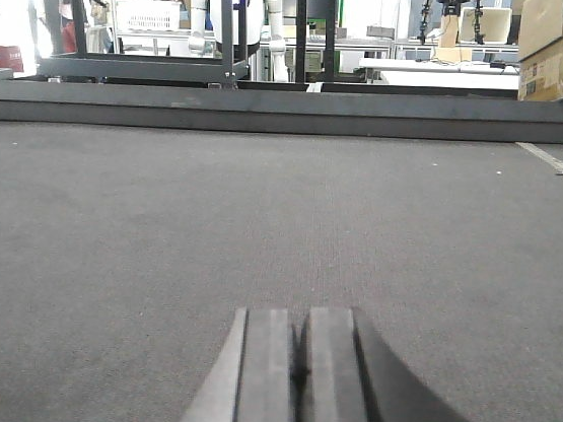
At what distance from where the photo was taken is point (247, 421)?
0.079m

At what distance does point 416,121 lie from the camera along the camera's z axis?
3.113 ft

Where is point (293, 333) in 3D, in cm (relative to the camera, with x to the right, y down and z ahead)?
(0.3, 2.5, 10.3)

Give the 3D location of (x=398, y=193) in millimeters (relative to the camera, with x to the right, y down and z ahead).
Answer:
(156, -24, 667)

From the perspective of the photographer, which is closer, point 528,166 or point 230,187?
point 230,187

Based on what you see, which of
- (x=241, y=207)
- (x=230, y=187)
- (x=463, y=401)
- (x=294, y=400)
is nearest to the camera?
(x=294, y=400)

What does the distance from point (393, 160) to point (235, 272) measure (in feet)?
1.460

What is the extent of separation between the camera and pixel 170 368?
13.16 inches

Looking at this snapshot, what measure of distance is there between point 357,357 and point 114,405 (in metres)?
0.254

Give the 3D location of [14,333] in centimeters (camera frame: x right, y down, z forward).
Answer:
(-19.3, 8.8, 37.1)

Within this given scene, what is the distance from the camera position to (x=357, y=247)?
0.511 metres

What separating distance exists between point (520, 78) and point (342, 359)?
119.4cm

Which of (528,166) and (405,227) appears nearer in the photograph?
(405,227)

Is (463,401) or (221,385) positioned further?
(463,401)

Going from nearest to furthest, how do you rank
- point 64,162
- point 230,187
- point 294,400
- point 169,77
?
point 294,400, point 230,187, point 64,162, point 169,77

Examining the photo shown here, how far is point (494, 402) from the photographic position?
1.022ft

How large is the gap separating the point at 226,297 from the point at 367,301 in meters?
0.117

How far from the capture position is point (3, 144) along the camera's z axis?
0.854m

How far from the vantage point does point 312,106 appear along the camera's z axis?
0.956m

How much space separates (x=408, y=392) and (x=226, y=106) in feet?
3.044

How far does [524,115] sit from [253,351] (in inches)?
38.02

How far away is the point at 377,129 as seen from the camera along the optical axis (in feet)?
3.155

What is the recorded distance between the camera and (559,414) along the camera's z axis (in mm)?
304
